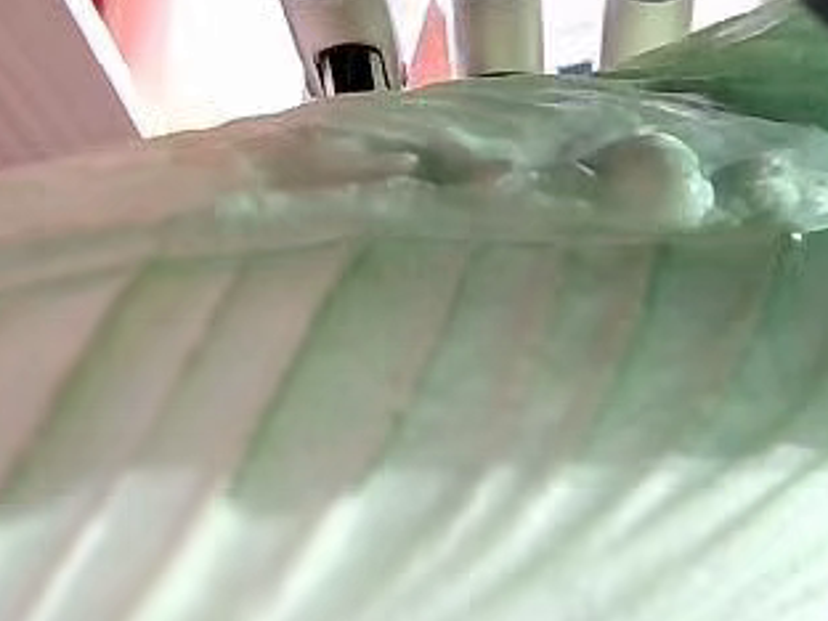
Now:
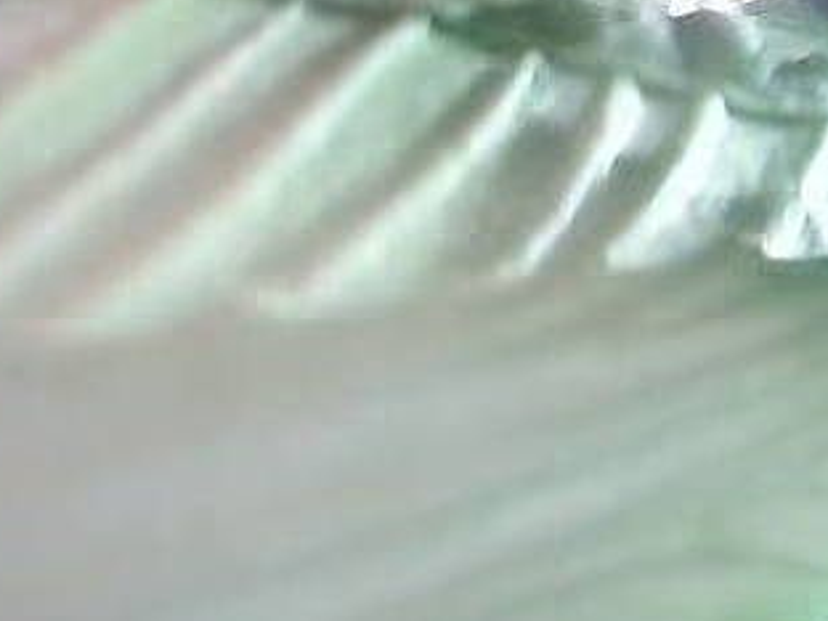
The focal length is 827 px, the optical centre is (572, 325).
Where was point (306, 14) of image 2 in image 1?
[804, 457]
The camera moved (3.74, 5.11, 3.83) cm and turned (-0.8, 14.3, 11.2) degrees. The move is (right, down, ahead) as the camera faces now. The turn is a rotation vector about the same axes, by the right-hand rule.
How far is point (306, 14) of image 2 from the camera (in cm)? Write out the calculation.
Same point in image 1: (804, 457)
Lens distortion: small
Corrected for the turn = (804, 457) rotated by (0.8, -14.3, -11.2) degrees = (612, 414)
Disparity in y = 414 − 14 = 400 px
Pixels from centre = 414 − 325 = 89 px
Depth = (focal length × move down − pixels from centre × move ahead) ÷ disparity = (827 × 5.11 − 89 × 3.83) ÷ 400 = (4225.97 − 340.87) ÷ 400 = 3885.1 ÷ 400 = 9.7 cm
